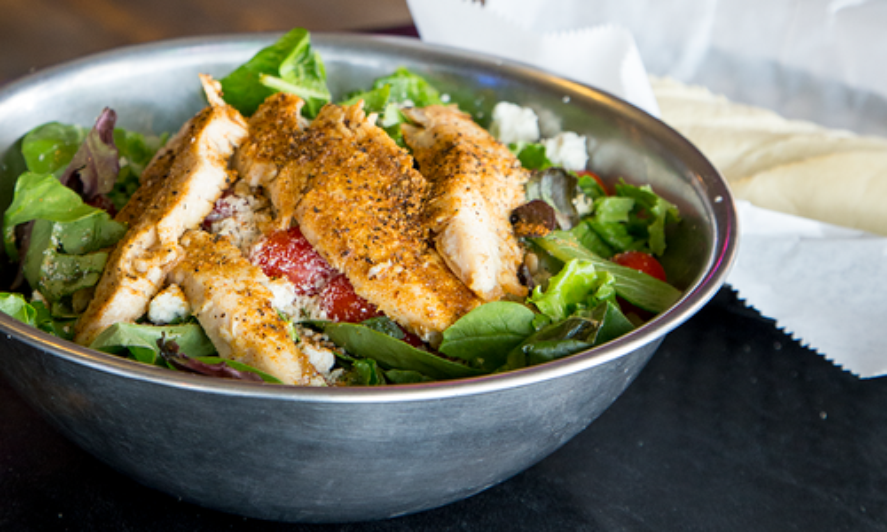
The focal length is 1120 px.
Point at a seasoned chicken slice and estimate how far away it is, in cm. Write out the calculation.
Location: (164, 215)
Opposite edges: (86, 343), (227, 109)
Size in the image = sqrt((227 - 86)^2 + (343 - 109)^2) = 273 px
Actual size: about 9.1 cm
Depth = focal length * actual size / size in the image = 1120 * 9.1 / 273 = 37.3 cm
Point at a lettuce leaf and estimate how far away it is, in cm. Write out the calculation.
Location: (570, 336)
Opposite edges: (502, 367), (623, 316)
Size in the image = sqrt((623 - 502)^2 + (367 - 316)^2) = 131 px
Actual size: about 4.0 cm
Depth = focal length * actual size / size in the image = 1120 * 4.0 / 131 = 34.2 cm
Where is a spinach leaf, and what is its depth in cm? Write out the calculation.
Location: (392, 352)
Opposite edges: (318, 323), (481, 373)
Size in the image = sqrt((481 - 318)^2 + (373 - 323)^2) = 170 px
Actual size: about 5.2 cm
Depth = focal length * actual size / size in the image = 1120 * 5.2 / 170 = 34.3 cm
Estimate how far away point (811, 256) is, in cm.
44.6
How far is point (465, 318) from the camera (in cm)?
34.1
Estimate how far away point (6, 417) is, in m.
0.380
